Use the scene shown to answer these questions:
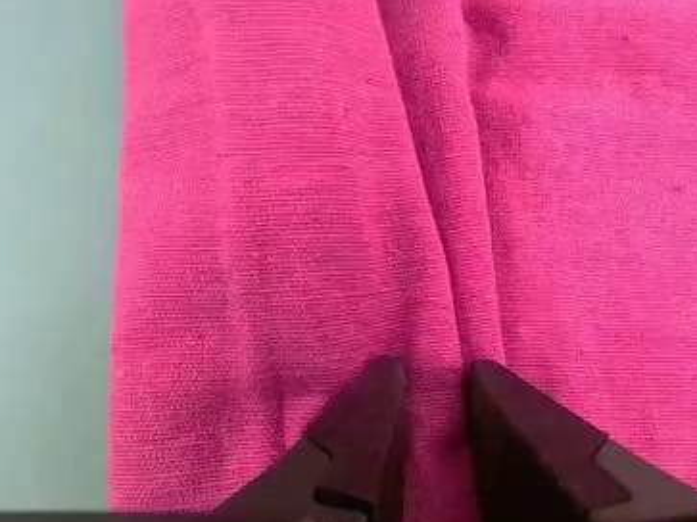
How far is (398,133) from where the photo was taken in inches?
4.48

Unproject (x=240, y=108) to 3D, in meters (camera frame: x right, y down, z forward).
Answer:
(-0.019, -0.027, 0.110)

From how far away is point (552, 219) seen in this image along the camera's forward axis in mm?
118

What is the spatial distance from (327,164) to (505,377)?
0.047 m

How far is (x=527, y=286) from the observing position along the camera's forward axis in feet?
0.374

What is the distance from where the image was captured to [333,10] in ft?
0.382

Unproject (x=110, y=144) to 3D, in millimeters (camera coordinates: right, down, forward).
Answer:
(-47, -23, 124)

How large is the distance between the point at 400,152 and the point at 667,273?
56 mm

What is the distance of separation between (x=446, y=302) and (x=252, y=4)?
0.210 feet

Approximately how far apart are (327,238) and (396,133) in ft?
0.080

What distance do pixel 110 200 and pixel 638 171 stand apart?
0.339ft

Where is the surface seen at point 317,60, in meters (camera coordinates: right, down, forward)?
(-0.005, -0.036, 0.113)

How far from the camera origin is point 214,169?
0.108 m

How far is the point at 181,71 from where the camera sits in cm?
11.3

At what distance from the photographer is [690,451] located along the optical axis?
10.7 centimetres

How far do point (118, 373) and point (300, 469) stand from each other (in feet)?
0.162

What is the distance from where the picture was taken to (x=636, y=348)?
0.112 meters

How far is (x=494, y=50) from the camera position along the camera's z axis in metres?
0.127
